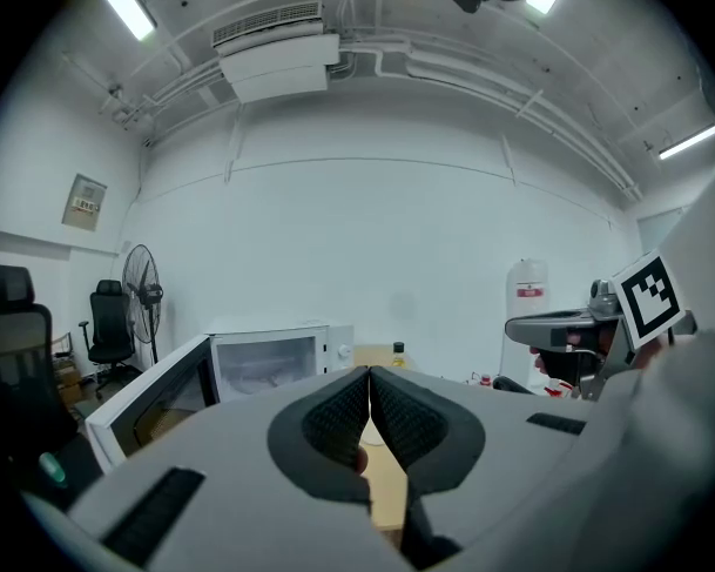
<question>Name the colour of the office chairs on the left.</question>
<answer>Black</answer>
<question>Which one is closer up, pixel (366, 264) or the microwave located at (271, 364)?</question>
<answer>the microwave located at (271, 364)</answer>
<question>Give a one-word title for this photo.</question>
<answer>Workspace</answer>
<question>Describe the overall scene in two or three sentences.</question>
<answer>A wide fisheye view shows a room with plain pale walls, exposed pipes and strip lights overhead. An appliance with its door hanging open sits beyond the dark gripper fingers in the foreground. Office chairs and a standing fan are off to the left, and a black-and-white square marker is on the right.</answer>
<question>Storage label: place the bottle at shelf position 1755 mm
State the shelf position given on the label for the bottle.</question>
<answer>1755 mm</answer>
